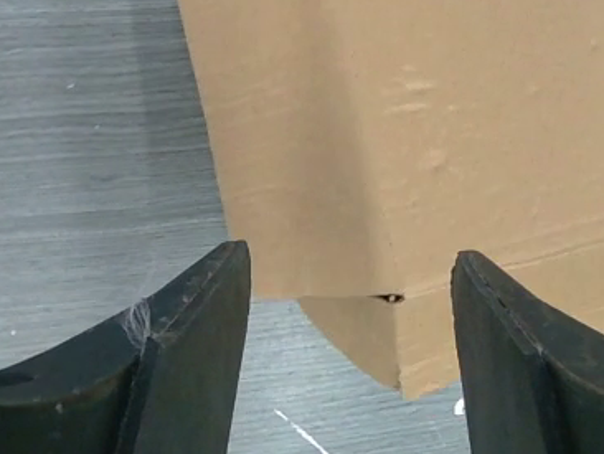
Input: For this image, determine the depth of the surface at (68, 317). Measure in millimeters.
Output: 316 millimeters
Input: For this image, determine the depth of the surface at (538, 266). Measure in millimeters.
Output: 254 millimeters
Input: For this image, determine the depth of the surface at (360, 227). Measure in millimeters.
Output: 242 millimeters
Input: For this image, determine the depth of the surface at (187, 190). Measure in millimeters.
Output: 316 millimeters
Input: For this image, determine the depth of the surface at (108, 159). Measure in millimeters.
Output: 311 millimeters
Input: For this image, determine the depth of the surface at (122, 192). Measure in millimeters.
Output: 313 millimeters
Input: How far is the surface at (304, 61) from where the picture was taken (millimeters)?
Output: 248 millimeters
